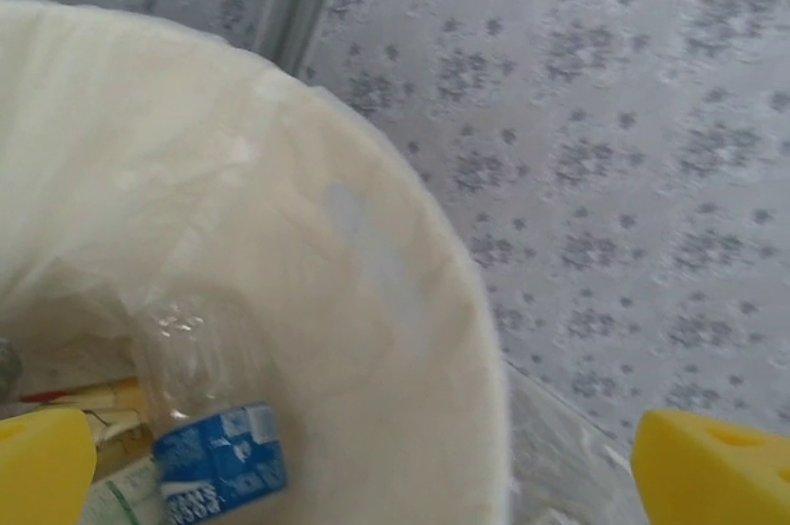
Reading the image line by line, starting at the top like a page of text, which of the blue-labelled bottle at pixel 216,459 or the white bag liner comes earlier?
the white bag liner

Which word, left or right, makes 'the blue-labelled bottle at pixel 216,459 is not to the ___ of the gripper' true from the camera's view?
right

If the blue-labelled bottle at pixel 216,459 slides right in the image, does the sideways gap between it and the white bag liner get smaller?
yes

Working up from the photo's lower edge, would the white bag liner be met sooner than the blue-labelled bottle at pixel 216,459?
no

